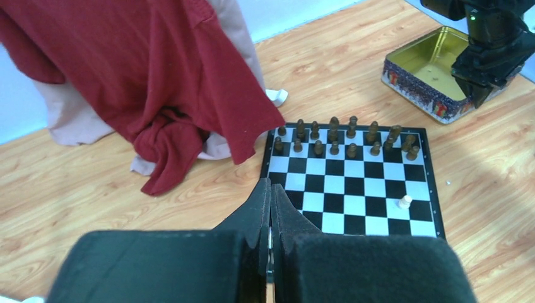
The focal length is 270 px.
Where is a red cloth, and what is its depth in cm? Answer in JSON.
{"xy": [69, 44], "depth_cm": 42.5}
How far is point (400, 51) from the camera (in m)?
0.529
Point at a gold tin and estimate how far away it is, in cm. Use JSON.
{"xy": [418, 67], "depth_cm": 57.3}
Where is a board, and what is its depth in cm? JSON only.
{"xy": [344, 190], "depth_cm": 43.4}
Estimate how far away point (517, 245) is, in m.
0.376
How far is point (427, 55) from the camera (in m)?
0.570
